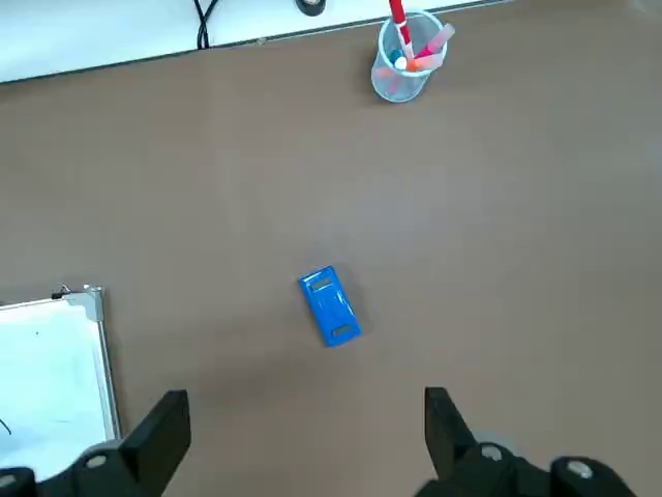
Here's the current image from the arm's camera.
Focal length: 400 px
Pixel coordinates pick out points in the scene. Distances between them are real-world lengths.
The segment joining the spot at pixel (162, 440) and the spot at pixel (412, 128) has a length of 22.4 inches.
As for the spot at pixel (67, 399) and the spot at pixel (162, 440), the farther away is the spot at pixel (67, 399).
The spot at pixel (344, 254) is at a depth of 23.6 inches.
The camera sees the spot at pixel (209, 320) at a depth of 23.4 inches.
